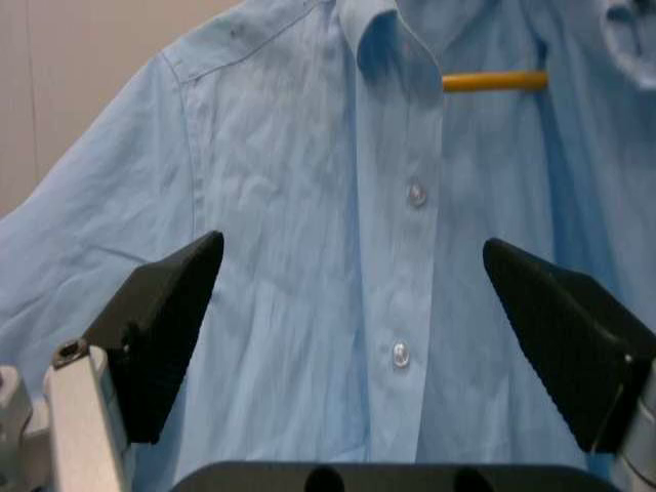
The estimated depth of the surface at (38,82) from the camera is 470 mm.
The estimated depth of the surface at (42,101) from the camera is 471 mm.
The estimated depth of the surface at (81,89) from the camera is 505 mm.
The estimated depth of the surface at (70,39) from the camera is 503 mm.
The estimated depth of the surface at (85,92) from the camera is 509 mm.
